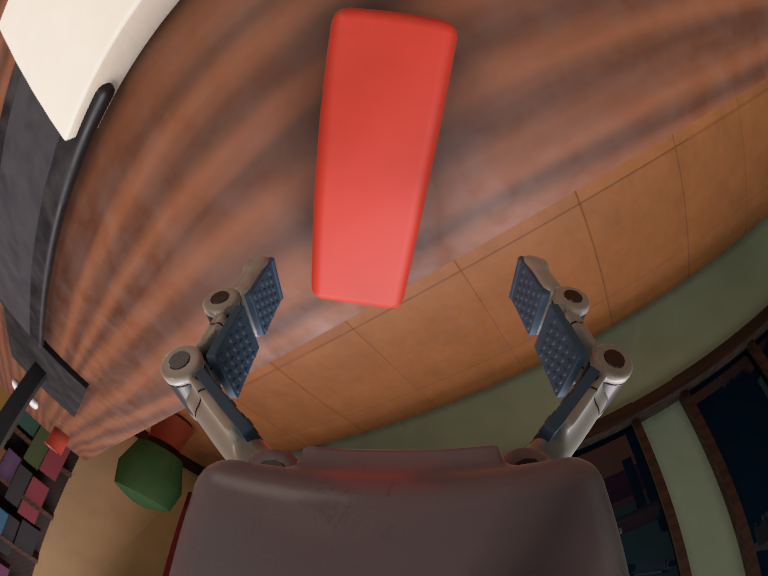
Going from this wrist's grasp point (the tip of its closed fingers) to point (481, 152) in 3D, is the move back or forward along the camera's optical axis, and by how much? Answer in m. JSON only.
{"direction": "forward", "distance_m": 0.048}

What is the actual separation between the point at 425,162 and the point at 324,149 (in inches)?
1.97

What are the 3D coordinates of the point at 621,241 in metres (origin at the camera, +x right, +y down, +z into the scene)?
(0.928, -0.182, 1.004)

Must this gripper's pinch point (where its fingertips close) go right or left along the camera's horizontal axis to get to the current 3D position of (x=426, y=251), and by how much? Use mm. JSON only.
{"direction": "right", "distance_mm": 26}

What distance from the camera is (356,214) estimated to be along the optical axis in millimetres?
165

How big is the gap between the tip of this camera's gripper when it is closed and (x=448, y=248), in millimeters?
102

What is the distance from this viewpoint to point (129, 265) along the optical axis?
0.824 feet

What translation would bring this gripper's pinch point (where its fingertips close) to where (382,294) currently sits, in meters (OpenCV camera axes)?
(-0.006, 0.009, 0.054)

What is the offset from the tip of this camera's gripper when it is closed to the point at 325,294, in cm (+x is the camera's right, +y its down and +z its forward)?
(-4.2, 0.9, 5.7)

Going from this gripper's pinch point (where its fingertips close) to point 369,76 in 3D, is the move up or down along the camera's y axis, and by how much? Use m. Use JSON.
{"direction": "up", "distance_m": 0.091}

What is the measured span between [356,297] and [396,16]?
0.157m

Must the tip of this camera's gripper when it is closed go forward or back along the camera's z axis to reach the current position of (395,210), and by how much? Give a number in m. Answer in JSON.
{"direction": "forward", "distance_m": 0.023}

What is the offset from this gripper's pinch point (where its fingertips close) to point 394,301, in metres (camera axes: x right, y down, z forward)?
(0.001, 0.014, 0.058)

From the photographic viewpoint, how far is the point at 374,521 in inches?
1.52

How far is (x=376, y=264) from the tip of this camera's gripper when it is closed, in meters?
0.044

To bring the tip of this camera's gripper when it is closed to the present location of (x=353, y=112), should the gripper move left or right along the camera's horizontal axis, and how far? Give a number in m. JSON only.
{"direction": "left", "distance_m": 0.020}

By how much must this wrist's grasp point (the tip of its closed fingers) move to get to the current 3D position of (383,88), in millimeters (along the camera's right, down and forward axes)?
(-6, -86, -13)

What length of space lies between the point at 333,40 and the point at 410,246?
115 millimetres

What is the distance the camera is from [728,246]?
937 millimetres

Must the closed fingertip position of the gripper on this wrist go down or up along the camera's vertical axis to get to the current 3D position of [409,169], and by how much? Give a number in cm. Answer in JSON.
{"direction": "up", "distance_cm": 5.3}
